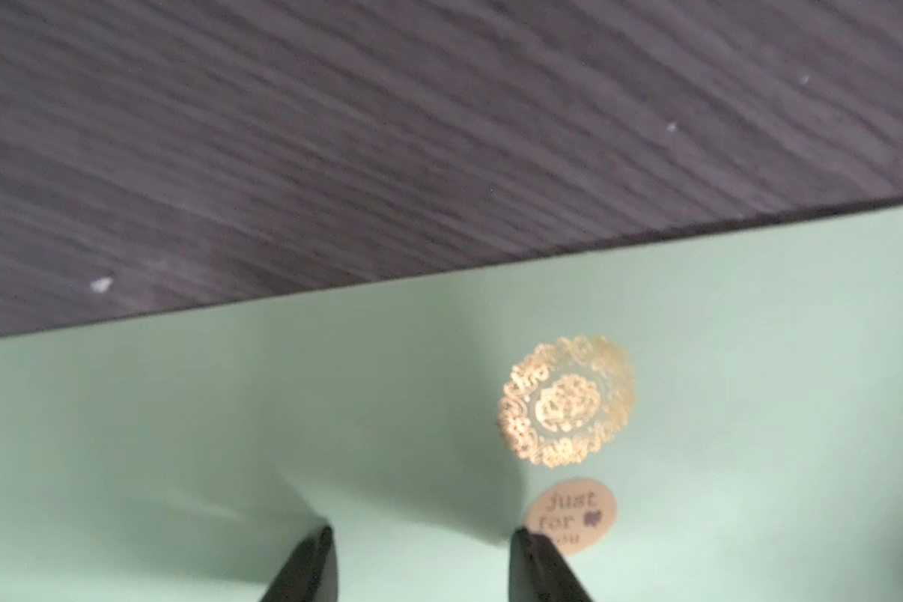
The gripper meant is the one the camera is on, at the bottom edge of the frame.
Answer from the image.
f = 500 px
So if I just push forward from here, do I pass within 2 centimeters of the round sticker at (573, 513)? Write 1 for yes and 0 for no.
0
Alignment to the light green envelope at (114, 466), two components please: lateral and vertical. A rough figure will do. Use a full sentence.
Lining up the fingers on the light green envelope at (114, 466) means moving them 5 centimeters to the left and 3 centimeters up.
